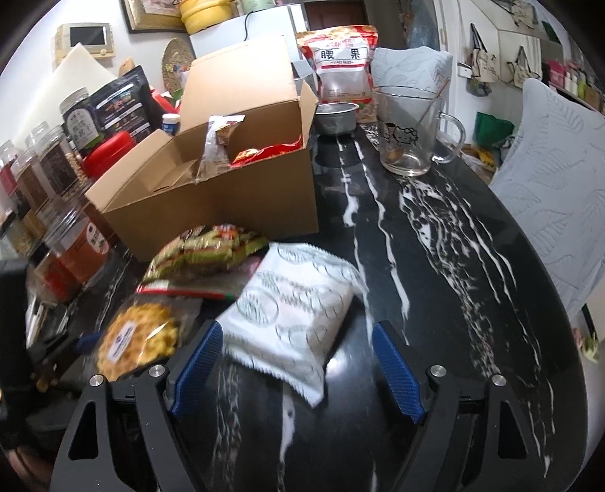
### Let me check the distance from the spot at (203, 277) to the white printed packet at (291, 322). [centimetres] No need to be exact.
Approximately 10 centimetres

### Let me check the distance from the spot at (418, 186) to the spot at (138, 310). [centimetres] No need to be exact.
Approximately 33 centimetres

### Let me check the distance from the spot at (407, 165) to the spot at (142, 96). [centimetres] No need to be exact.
Approximately 49 centimetres

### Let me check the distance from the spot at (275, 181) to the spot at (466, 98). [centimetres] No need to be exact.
Approximately 213 centimetres

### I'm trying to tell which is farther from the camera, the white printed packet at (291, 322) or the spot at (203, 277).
The spot at (203, 277)

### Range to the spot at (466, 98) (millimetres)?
Approximately 1184 millimetres

